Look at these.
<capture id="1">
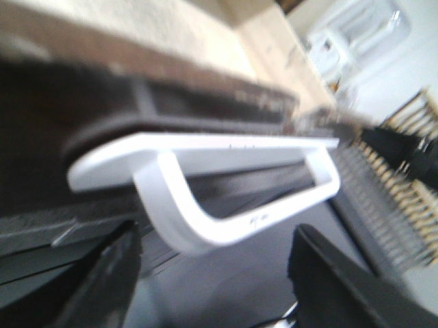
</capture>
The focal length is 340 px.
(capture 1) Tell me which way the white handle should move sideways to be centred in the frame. Right
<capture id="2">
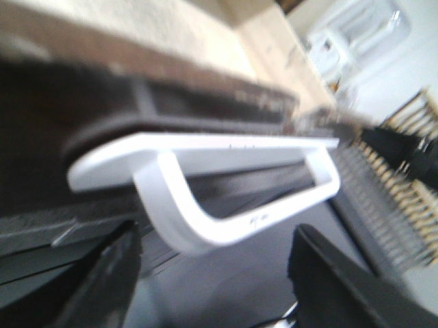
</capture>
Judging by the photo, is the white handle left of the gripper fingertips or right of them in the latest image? Left
